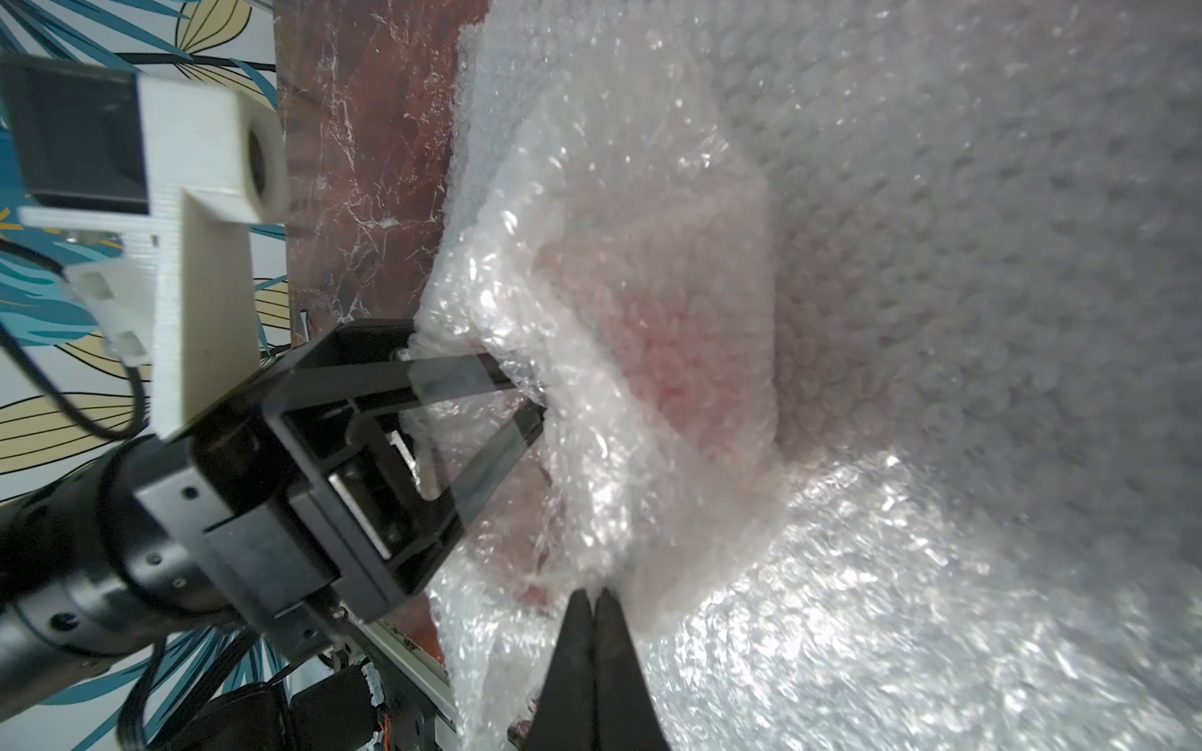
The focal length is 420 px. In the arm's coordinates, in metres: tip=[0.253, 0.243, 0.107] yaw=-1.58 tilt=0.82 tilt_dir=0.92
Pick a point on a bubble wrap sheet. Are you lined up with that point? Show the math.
Bubble wrap sheet: at (961, 149)
Spot straight below the gripper: (740, 512)
Gap right in the picture ≈ 0.062 m
Gap up in the picture ≈ 0.109 m
Picture right, in the arm's axes = (cos(yaw), sin(yaw)) = (cos(-1.58), sin(-1.58)) = (-0.009, -1.000)
Picture up, in the arm's axes = (-sin(yaw), cos(yaw)) = (1.000, -0.009)
Move = gap right × picture right + gap up × picture up = 0.062 × (-0.009, -1.000) + 0.109 × (1.000, -0.009) = (0.108, -0.063) m
New position = tip + move = (0.253, 0.243) + (0.108, -0.063) = (0.361, 0.180) m
Distance to move = √(0.108² + (-0.063)²) = 0.125 m
Lined up (within 0.02 m)? 0.125 ≥ 0.02, so no
